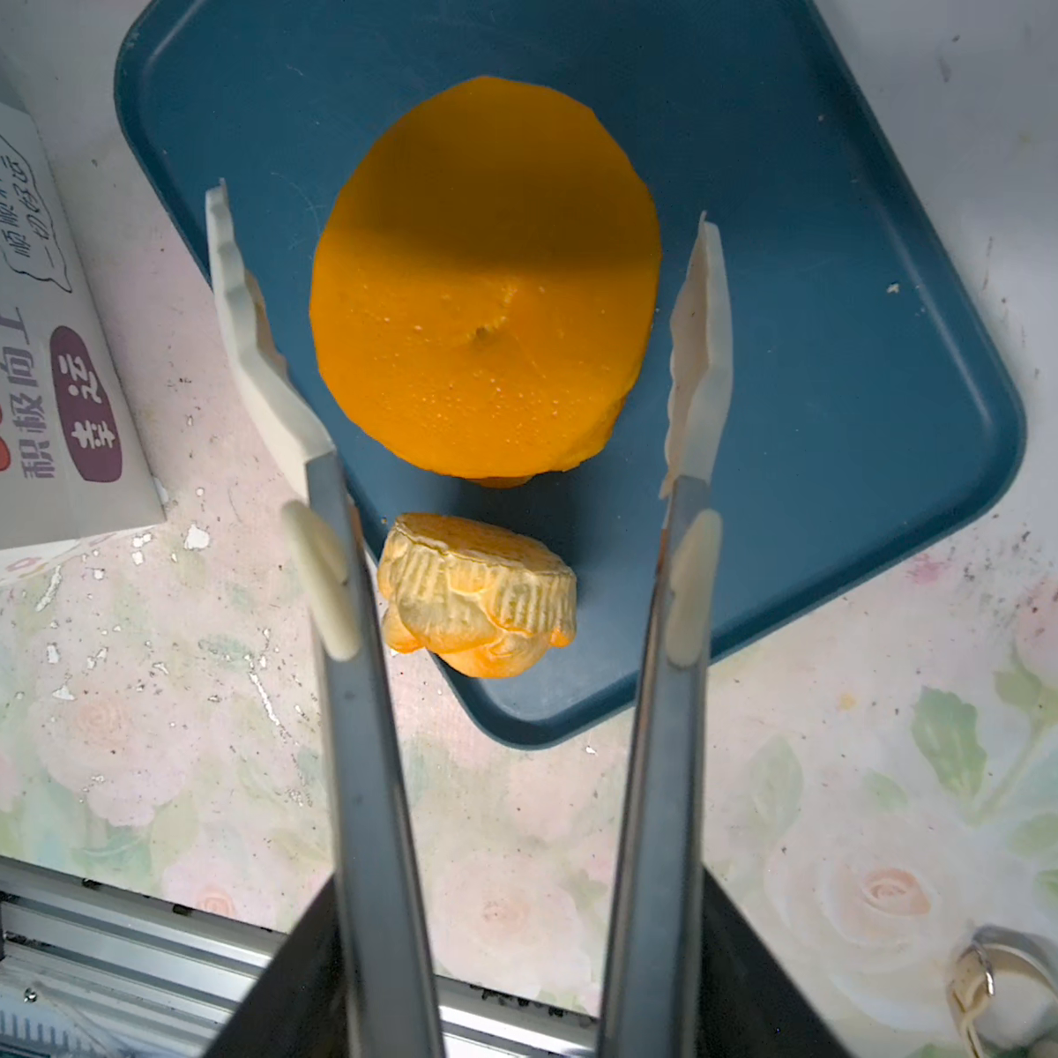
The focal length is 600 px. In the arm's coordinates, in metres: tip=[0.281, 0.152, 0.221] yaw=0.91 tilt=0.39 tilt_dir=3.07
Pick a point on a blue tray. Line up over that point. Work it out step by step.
Blue tray: at (840, 367)
Spot straight below the gripper: (504, 896)
Offset right in the image: about 0.101 m
Offset up in the image: about 0.101 m
Image right, in the arm's axes = (cos(yaw), sin(yaw)) = (cos(0.91), sin(0.91)) = (0.614, 0.790)
Image up, in the arm's axes = (-sin(yaw), cos(yaw)) = (-0.790, 0.614)
Move = offset right * image right + offset up * image up = 0.101 * (0.614, 0.790) + 0.101 * (-0.790, 0.614) = (-0.018, 0.142) m
Goal = tip + move = (0.281, 0.152) + (-0.018, 0.142) = (0.263, 0.294) m
Distance to move = sqrt((-0.018)^2 + 0.142^2) = 0.143 m
Already lined up (within 0.02 m)? 0.143 >= 0.02, so no
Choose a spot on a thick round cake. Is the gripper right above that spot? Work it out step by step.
Thick round cake: at (483, 367)
Spot straight below the gripper: (504, 896)
Offset right in the image: about -0.033 m
Offset up in the image: about 0.092 m
Image right, in the arm's axes = (cos(yaw), sin(yaw)) = (cos(0.91), sin(0.91)) = (0.614, 0.790)
Image up, in the arm's axes = (-sin(yaw), cos(yaw)) = (-0.790, 0.614)
Move = offset right * image right + offset up * image up = -0.033 * (0.614, 0.790) + 0.092 * (-0.790, 0.614) = (-0.093, 0.030) m
Goal = tip + move = (0.281, 0.152) + (-0.093, 0.030) = (0.188, 0.182) m
Distance to move = sqrt((-0.093)^2 + 0.030^2) = 0.098 m
Lined up (within 0.02 m)? 0.098 >= 0.02, so no
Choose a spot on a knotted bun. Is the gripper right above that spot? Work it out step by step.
Knotted bun: at (474, 605)
Spot straight below the gripper: (504, 896)
Offset right in the image: about -0.039 m
Offset up in the image: about 0.014 m
Image right, in the arm's axes = (cos(yaw), sin(yaw)) = (cos(0.91), sin(0.91)) = (0.614, 0.790)
Image up, in the arm's axes = (-sin(yaw), cos(yaw)) = (-0.790, 0.614)
Move = offset right * image right + offset up * image up = -0.039 * (0.614, 0.790) + 0.014 * (-0.790, 0.614) = (-0.035, -0.022) m
Goal = tip + move = (0.281, 0.152) + (-0.035, -0.022) = (0.246, 0.130) m
Distance to move = sqrt((-0.035)^2 + (-0.022)^2) = 0.041 m
Lined up (within 0.02 m)? 0.041 >= 0.02, so no
